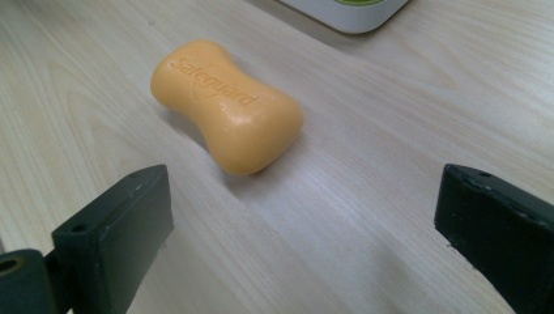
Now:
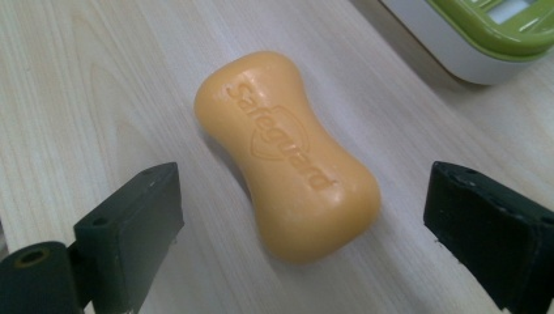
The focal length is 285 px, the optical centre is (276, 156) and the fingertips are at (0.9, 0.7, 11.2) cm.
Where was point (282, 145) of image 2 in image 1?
[216, 86]
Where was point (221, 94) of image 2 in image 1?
[167, 68]
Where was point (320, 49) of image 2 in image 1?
[245, 41]
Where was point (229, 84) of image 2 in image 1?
[172, 60]
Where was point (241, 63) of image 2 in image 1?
[178, 49]
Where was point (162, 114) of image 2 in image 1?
[129, 112]
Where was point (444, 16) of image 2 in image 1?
out of view
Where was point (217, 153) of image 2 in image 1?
[176, 127]
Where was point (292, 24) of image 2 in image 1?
[220, 31]
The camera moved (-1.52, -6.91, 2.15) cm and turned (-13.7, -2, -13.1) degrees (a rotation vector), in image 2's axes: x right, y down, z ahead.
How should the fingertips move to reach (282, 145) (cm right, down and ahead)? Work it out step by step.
In image 1: (216, 86)
Lens distortion: small
Corrected for the turn = (216, 86) rotated by (13.7, 2, 13.1) degrees = (248, -3)
Shift in y = -3 - 145 = -148 px
Pixels from centre = -3 - 156 = -159 px
Depth = (focal length * move down - pixels from centre * move ahead) / shift = (285 * (-6.91) - (-159) * 2.15) / (-148) = (-1969.35 - (-341.85)) / (-148) = -1627.5 / (-148) = 11.0 cm
Right of the camera = (x - centre x) * depth / focal length = (282 - 276) * 11.0 / 285 = 0.2 cm
Down from the camera = (y - centre y) * depth / focal length = (145 - 156) * 11.0 / 285 = -0.4 cm
From the fingertips = (right, down, depth) - fingertips = (0.2, -0.4, 11.0) - (0.9, 0.7, 11.2) = (-0.7, -1.1, -0.2) cm
Between the fingers? maybe
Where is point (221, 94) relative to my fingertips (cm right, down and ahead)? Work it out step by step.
In image 1: (167, 68)
Lens distortion: small
Corrected for the turn = (167, 68) rotated by (13.7, 2, 13.1) degrees = (199, -37)
Shift in y = -37 - 94 = -131 px
Pixels from centre = -37 - 156 = -193 px
Depth = (focal length * move down - pixels from centre * move ahead) / shift = (285 * (-6.91) - (-193) * 2.15) / (-131) = (-1969.35 - (-414.95)) / (-131) = -1554.4 / (-131) = 11.9 cm
Right of the camera = (x - centre x) * depth / focal length = (221 - 276) * 11.9 / 285 = -2.3 cm
Down from the camera = (y - centre y) * depth / focal length = (94 - 156) * 11.9 / 285 = -2.6 cm
From the fingertips = (right, down, depth) - fingertips = (-2.3, -2.6, 11.9) - (0.9, 0.7, 11.2) = (-3.2, -3.3, 0.7) cm
Between the fingers? no
